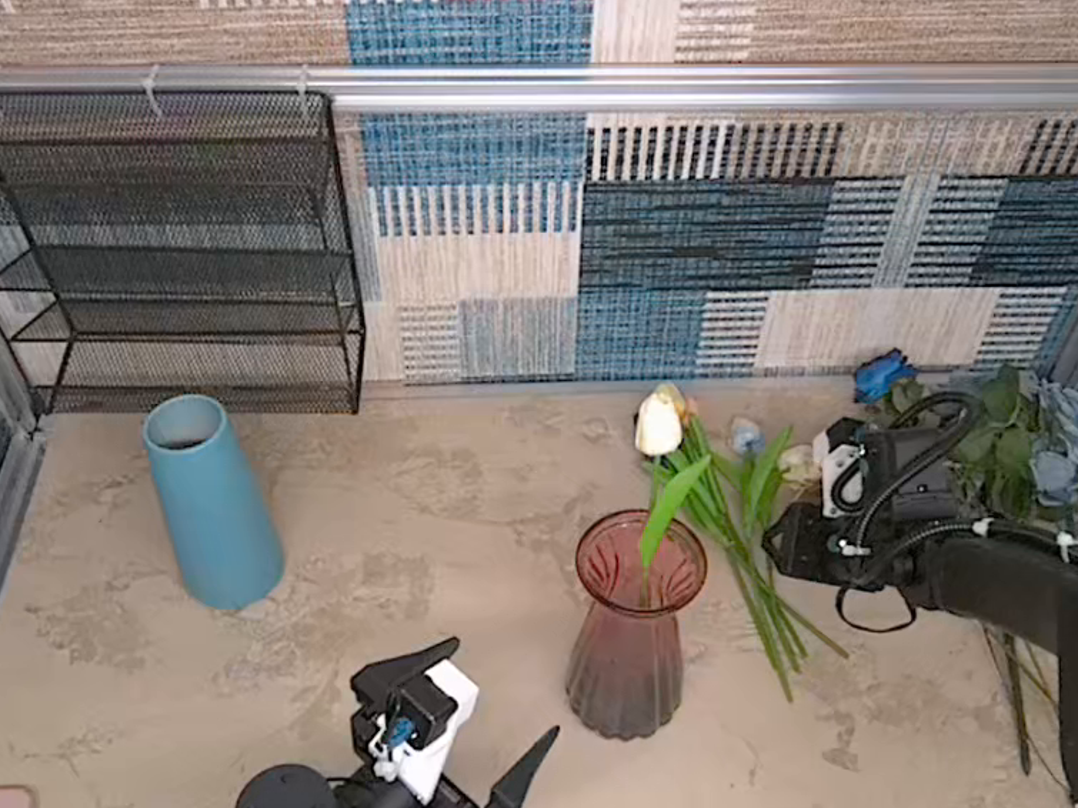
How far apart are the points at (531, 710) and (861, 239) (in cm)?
61.0
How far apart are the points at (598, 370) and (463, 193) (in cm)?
28.3
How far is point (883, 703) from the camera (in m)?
0.99
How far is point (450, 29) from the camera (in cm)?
95.3
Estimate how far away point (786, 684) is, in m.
1.00
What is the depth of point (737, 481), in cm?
111.7
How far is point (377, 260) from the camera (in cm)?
114.7
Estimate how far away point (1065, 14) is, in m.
0.96
